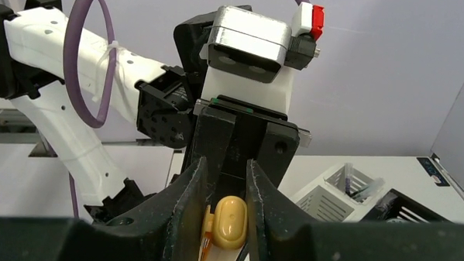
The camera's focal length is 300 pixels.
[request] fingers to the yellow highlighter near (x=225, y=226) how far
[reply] Around 0.048 metres to the yellow highlighter near (x=225, y=226).
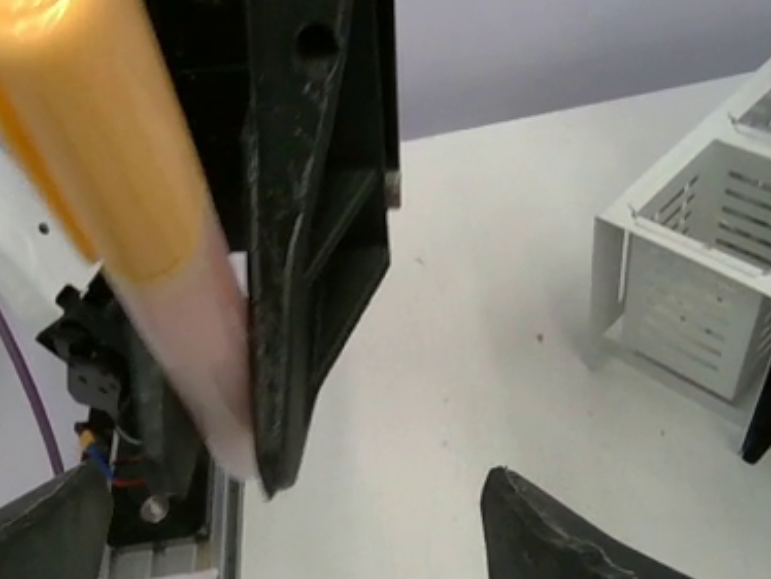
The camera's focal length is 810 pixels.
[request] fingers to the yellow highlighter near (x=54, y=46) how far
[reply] Around 0.089 metres to the yellow highlighter near (x=54, y=46).
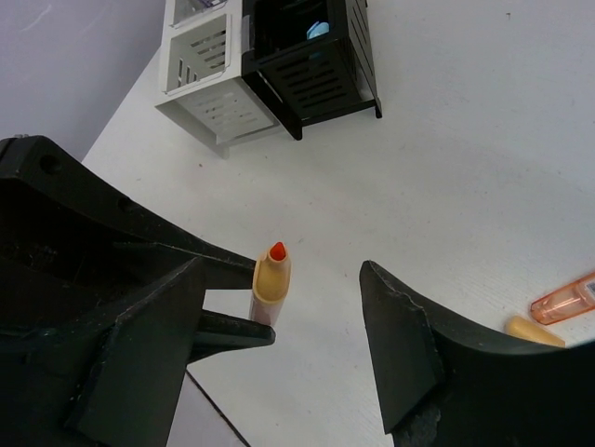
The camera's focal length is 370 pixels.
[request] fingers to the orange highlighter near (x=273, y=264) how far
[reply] Around 0.018 metres to the orange highlighter near (x=273, y=264).
